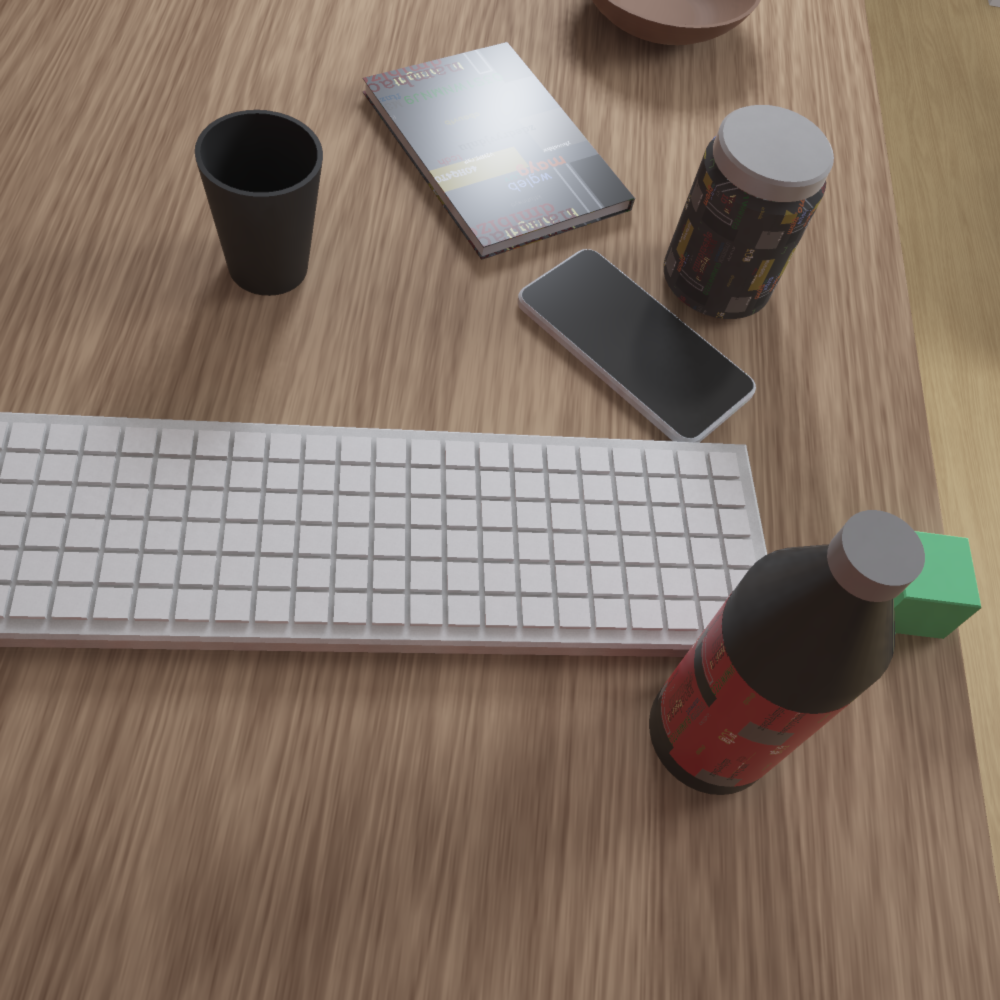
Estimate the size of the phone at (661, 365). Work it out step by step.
True span ≈ 14.8 cm
Endpoints: (551, 270), (724, 420)
Span in pixels = √((724 − 551)² + (420 − 270)²) = 229 px
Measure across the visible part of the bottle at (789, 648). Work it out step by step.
True span ≈ 6.3 cm
Endpoints: (736, 586), (841, 709)
Span in pixels = √((841 − 736)² + (709 − 586)²) = 162 px
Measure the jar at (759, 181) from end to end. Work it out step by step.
True span ≈ 12.8 cm
Endpoints: (696, 309), (794, 112)
Span in pixels = √((794 − 696)² + (309 − 112)²) = 220 px
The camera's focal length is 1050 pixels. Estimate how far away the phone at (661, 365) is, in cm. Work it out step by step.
Distance from the camera = focal length × true span ÷ span in pixels = 1050 × 14.8 ÷ 229 = 67.9 cm
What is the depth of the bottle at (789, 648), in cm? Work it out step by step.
Distance from the camera = focal length × true span ÷ span in pixels = 1050 × 6.3 ÷ 162 = 40.8 cm
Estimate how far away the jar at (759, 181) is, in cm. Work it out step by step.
Distance from the camera = focal length × true span ÷ span in pixels = 1050 × 12.8 ÷ 220 = 61.1 cm
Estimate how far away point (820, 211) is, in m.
0.748
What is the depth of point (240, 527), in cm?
53.8
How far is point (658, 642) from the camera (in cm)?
53.9
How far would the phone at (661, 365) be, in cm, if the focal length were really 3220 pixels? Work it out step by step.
Distance from the camera = focal length × true span ÷ span in pixels = 3220 × 14.8 ÷ 229 = 208.1 cm
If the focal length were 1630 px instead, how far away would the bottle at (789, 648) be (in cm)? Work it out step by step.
Distance from the camera = focal length × true span ÷ span in pixels = 1630 × 6.3 ÷ 162 = 63.4 cm
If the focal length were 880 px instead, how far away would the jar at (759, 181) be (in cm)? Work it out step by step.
Distance from the camera = focal length × true span ÷ span in pixels = 880 × 12.8 ÷ 220 = 51.2 cm
